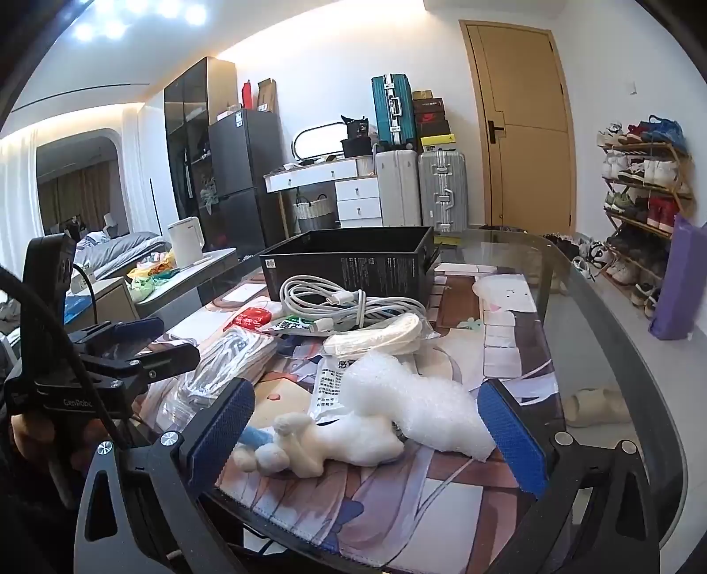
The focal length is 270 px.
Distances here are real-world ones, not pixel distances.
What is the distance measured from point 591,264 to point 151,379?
6.505 feet

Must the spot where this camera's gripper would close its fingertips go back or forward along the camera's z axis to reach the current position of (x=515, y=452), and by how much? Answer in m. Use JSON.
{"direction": "back", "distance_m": 0.060}

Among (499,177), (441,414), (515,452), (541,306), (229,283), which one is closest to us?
(515,452)

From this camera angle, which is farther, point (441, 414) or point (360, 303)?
point (360, 303)

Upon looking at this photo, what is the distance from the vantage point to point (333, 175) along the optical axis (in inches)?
73.47

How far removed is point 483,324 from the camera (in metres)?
0.222

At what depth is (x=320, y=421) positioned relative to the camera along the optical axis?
14.2 centimetres

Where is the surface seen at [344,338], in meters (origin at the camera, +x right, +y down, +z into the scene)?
(-0.014, 0.021, 0.173)

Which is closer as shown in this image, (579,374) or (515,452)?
(515,452)

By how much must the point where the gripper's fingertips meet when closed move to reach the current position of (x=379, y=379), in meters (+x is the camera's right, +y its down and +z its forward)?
(0.006, 0.002, 0.008)

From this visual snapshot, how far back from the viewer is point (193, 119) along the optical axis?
1.858 meters

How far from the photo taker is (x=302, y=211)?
2072mm

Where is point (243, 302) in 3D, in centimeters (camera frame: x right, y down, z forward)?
(-15.8, -0.5, 32.4)

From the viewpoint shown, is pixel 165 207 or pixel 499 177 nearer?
pixel 499 177

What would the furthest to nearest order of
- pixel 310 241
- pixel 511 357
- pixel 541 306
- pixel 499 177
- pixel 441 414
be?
pixel 499 177 → pixel 310 241 → pixel 541 306 → pixel 511 357 → pixel 441 414

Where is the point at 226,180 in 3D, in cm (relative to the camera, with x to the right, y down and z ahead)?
(-129.0, -115.6, 206.0)

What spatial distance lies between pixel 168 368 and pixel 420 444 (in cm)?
15.9

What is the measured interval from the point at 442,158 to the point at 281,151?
157.2 cm

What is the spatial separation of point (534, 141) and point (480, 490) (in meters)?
2.525

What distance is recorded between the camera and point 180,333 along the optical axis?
266 mm

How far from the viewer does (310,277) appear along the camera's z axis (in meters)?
0.226

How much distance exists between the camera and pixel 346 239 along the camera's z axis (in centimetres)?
33.5

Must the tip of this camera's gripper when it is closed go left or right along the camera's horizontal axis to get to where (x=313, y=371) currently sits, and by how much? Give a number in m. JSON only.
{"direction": "left", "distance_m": 0.040}

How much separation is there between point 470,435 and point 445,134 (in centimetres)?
203.2

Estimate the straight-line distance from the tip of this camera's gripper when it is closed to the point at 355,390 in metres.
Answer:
0.014

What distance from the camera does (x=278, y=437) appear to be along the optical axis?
4.75 inches

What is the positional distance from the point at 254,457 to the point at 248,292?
0.279 m
